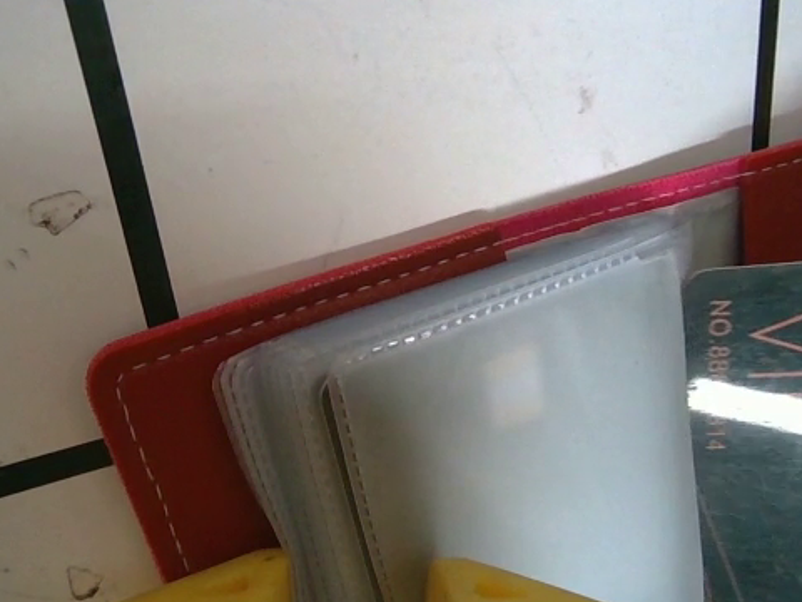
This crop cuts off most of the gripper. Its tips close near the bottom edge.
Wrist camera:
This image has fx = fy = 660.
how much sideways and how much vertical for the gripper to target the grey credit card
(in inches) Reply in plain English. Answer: Relative to where the gripper currently aims, the grey credit card lies 2.4 in to the right and 1.2 in up.
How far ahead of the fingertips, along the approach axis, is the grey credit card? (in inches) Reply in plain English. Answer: In the pointing direction, the distance still to close between the jaws and the grey credit card is 0.7 in.
